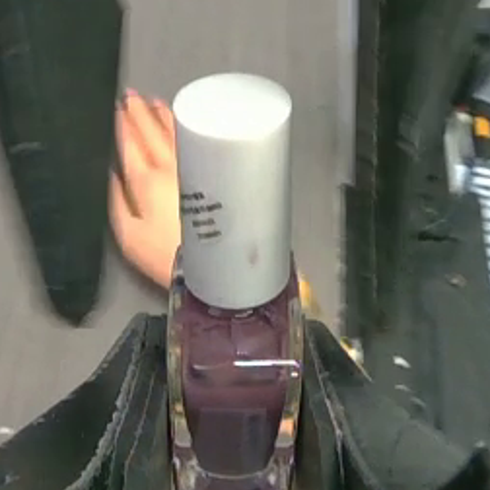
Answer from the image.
Which of the purple nail polish bottle @ x=236, y=314 or the white cap @ x=232, y=117 leaves more empty space between itself and the bottom of the image? Answer in JSON. -> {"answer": "the white cap"}
Once the picture is rotated 180 degrees, which would have the smaller top-origin y pixel value, the white cap @ x=232, y=117 or the purple nail polish bottle @ x=236, y=314? Answer in JSON. -> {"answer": "the purple nail polish bottle"}
